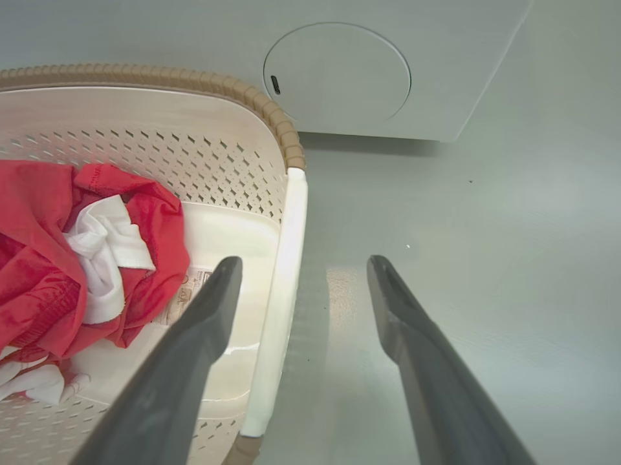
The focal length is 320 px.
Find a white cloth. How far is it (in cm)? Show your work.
Pixel: (104, 239)
Endpoints: (100, 200), (122, 310)
Span in pixels = sqrt((122 - 100)^2 + (310 - 200)^2) = 112 px
Actual span: about 8.4 cm
Depth = focal length * actual span / span in pixels = 320 * 8.4 / 112 = 24.0 cm
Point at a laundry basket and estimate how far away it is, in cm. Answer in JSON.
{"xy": [178, 124], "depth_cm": 22.9}
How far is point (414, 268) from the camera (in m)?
0.270
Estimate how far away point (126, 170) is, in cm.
27.5
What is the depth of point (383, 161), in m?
0.302
